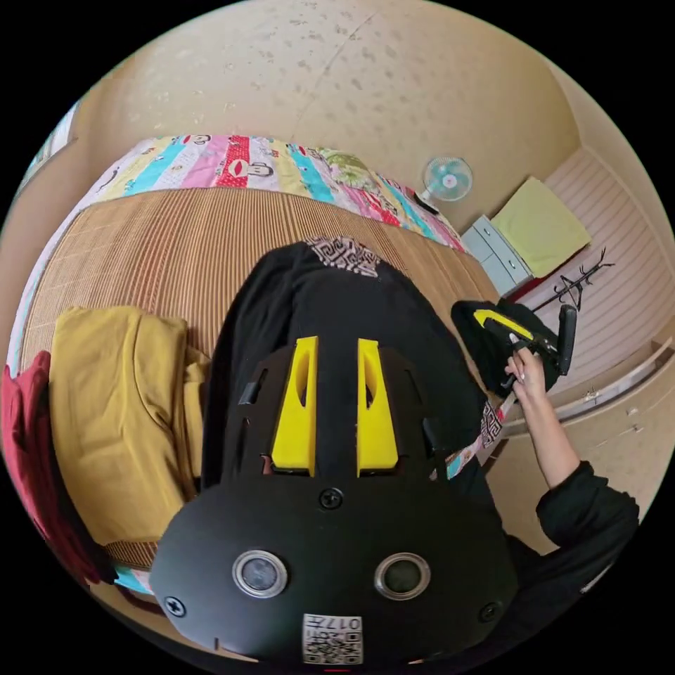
(1) Now determine: the white cabinet at [492, 253] or point [209, 218], which is farther from the camera? Use a full sentence.
Solution: Looking at the white cabinet at [492, 253] and point [209, 218], the one further back is the white cabinet at [492, 253].
(2) What is the distance between point [264, 242] and the white cabinet at [492, 253], measured point to point? Report lengths in mm. Use a full sentence.
Solution: Between point [264, 242] and the white cabinet at [492, 253], the distance is 2554 millimetres.
(3) From the camera, how far is point [484, 240]? Report lengths in mm. Use a full sentence.
Solution: Measured from the camera, point [484, 240] is 1836 millimetres away.
